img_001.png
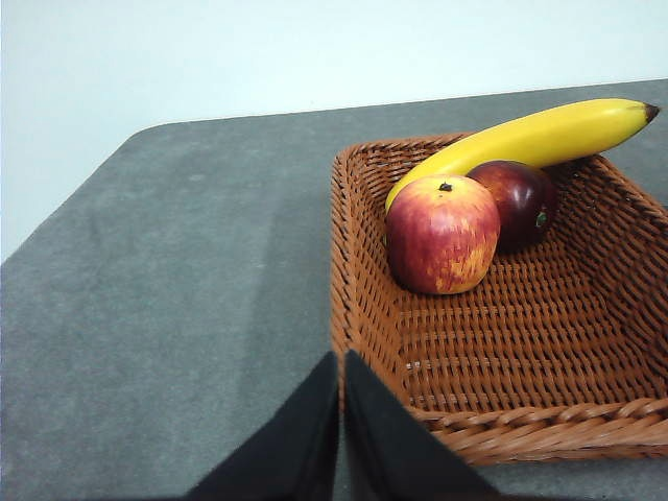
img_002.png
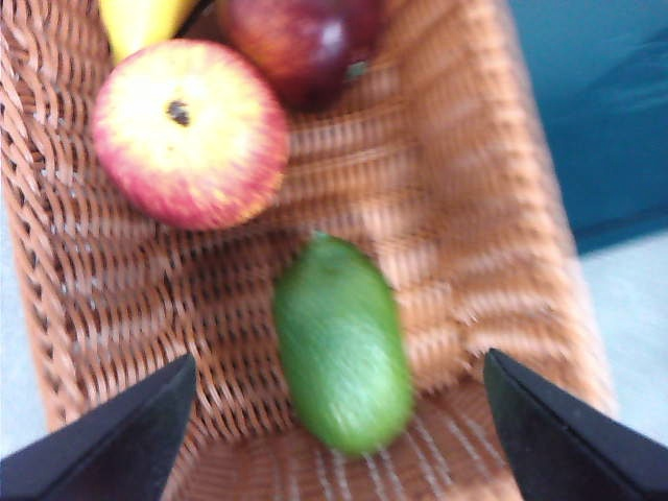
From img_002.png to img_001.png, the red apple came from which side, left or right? left
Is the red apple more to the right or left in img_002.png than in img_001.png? left
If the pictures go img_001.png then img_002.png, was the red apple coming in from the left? no
